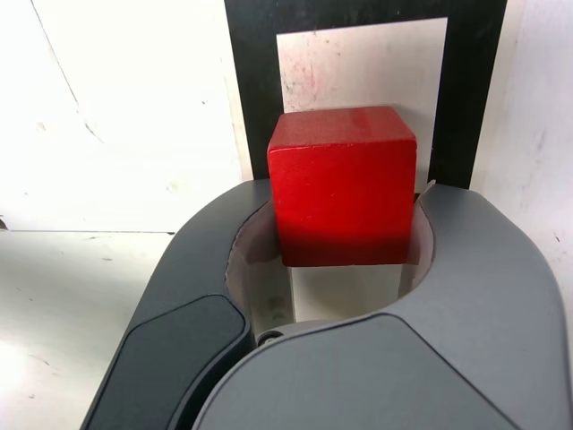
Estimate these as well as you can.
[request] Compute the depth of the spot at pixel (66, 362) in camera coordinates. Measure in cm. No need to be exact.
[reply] Roughly 29 cm from the viewpoint.
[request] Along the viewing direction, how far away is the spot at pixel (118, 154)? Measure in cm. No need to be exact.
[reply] It's about 17 cm away.
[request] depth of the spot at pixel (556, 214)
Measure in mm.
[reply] 155 mm, roughly.
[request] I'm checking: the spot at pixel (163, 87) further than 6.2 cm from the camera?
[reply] yes
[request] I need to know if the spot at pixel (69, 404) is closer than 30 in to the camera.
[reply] yes
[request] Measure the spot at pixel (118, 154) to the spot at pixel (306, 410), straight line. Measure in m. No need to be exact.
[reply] About 0.16 m, straight-line.
